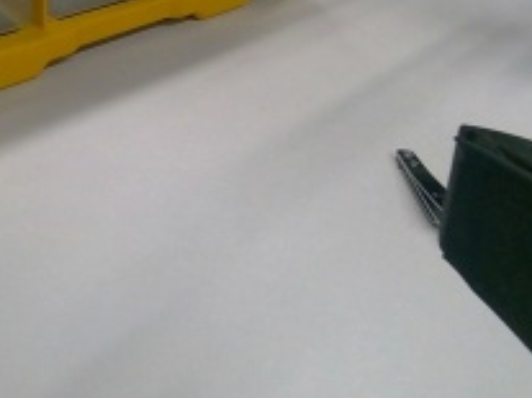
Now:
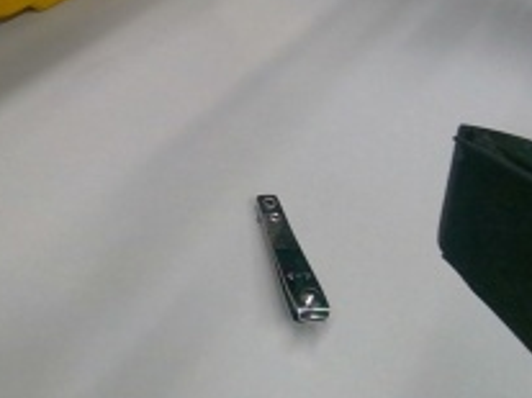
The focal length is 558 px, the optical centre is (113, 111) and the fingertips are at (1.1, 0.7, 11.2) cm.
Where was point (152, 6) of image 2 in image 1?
[288, 26]
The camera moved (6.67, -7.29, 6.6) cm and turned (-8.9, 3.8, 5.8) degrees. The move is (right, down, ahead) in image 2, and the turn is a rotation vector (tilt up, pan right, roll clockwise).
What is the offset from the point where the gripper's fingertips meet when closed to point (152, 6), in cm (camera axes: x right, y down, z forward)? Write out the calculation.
Same point in image 1: (288, 26)
Lens distortion: small
Corrected for the turn = (288, 26) rotated by (8.9, -3.8, -5.8) degrees = (240, -79)
Parallax in x = 240 - 152 = 88 px
Pixels from centre = 240 - 113 = 127 px
Depth = (focal length * move right - pixels from centre * move ahead) / parallax = (558 * 6.67 - 127 * 6.6) / 88 = (3721.86 - 838.2) / 88 = 2883.66 / 88 = 32.8 cm
Right of the camera = (x - centre x) * depth / focal length = (152 - 113) * 32.8 / 558 = 2.3 cm
Down from the camera = (y - centre y) * depth / focal length = (6 - 111) * 32.8 / 558 = -6.2 cm
Offset = (right, down, depth) - fingertips = (2.3, -6.2, 32.8) - (1.1, 0.7, 11.2) = (1.2, -6.9, 21.6) cm
If I closed now, would that point be between the fingertips? no
